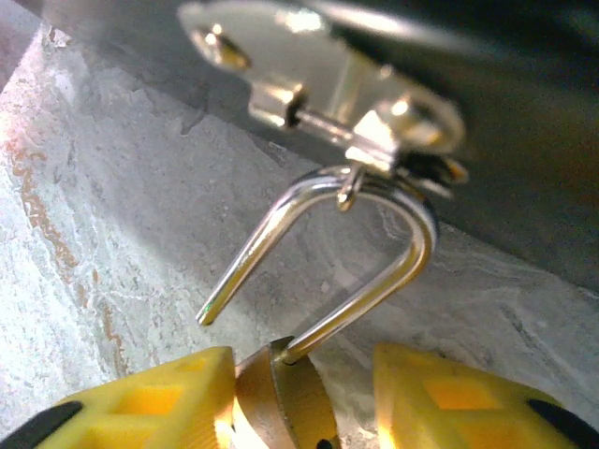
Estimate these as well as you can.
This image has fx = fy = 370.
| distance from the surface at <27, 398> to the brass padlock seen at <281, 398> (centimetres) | 12.0 |
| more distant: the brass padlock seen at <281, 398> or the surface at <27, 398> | surface at <27, 398> |
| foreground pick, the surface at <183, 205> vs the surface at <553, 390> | surface at <553, 390> |
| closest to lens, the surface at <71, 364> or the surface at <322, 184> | surface at <322, 184> |
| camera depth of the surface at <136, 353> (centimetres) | 12.4 |
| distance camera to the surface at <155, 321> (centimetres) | 12.3 |
